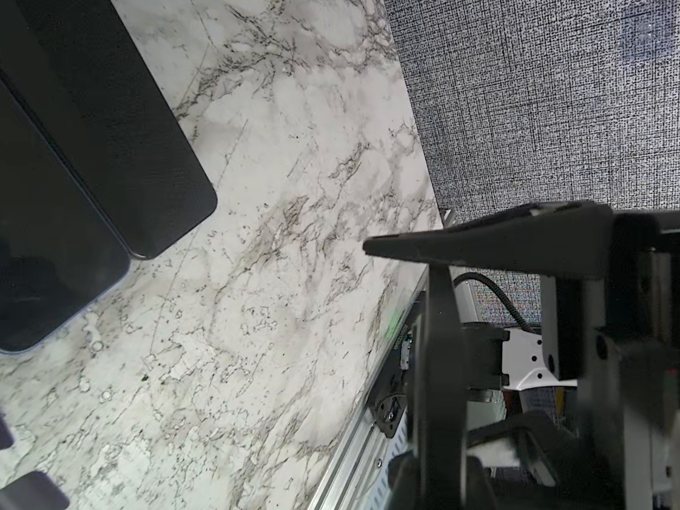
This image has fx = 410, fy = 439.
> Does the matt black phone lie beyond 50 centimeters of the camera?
Nope
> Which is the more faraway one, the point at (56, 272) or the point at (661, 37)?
The point at (661, 37)
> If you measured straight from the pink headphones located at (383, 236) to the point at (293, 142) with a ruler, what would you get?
I can't tell, because I don't see any pink headphones.
